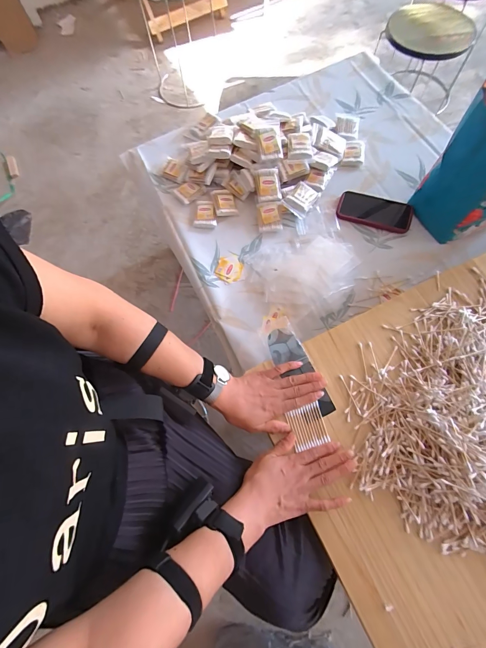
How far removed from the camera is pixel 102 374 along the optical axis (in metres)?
0.42

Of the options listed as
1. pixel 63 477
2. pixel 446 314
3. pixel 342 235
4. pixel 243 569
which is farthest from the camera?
pixel 342 235

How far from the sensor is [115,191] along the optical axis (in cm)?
142.8

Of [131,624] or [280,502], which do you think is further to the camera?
[280,502]

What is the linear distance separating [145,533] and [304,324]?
1.497 feet

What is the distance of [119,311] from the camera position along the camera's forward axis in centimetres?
37.7

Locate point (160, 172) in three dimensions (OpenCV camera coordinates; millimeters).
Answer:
(-221, -405, 797)

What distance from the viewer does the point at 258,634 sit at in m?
0.81

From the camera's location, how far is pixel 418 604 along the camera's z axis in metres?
0.43

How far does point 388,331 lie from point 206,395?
14.48 inches

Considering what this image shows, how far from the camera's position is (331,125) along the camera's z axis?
795 millimetres

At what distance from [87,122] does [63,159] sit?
0.25 metres

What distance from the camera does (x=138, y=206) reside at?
1.34 meters

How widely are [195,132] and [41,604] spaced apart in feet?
3.21

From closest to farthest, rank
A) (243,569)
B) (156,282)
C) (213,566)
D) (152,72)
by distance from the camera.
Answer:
(213,566)
(243,569)
(156,282)
(152,72)

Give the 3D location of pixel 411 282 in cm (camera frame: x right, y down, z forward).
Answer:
(37.7, -9.2, 66.4)

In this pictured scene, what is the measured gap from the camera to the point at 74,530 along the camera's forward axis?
0.27 meters

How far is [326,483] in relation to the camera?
46.5 cm

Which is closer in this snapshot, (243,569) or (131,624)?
(131,624)

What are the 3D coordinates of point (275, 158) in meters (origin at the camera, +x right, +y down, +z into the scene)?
(0.077, -0.394, 0.707)

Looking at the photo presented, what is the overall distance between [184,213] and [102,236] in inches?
31.08

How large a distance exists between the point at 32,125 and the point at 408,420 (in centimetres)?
219.0

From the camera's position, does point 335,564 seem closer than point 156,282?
Yes
